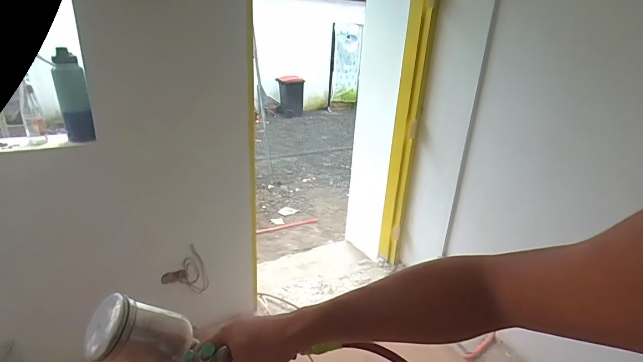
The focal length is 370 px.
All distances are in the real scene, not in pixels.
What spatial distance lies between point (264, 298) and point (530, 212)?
1284 millimetres

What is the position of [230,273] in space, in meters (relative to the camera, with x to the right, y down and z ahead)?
(-0.483, 0.489, 1.948)

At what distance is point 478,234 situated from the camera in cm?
153.8

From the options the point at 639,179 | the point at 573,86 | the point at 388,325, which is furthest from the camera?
the point at 639,179

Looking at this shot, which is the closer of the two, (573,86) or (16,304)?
(573,86)

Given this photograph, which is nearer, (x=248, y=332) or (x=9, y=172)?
(x=248, y=332)

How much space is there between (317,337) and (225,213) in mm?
1565

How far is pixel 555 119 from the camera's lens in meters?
1.073

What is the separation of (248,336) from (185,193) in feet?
4.885

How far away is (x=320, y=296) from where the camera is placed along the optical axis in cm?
193.1

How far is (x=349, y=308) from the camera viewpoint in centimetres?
42.8

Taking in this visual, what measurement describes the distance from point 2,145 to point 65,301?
652mm

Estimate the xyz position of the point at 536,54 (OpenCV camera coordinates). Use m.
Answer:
(0.497, -0.293, 0.851)

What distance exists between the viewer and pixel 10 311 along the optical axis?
1366 mm

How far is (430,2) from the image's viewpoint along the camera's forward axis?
1.577m

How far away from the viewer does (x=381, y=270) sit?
2235 mm

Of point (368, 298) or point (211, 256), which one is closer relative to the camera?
point (368, 298)

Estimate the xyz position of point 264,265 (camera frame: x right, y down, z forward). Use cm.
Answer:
(-37.6, 55.9, 243.3)

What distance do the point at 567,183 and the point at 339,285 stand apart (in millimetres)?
1223

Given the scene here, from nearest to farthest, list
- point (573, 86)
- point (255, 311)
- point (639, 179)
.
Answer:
1. point (573, 86)
2. point (639, 179)
3. point (255, 311)

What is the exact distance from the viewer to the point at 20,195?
1407mm

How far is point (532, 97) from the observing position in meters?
1.000

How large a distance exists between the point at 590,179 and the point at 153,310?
1350 mm
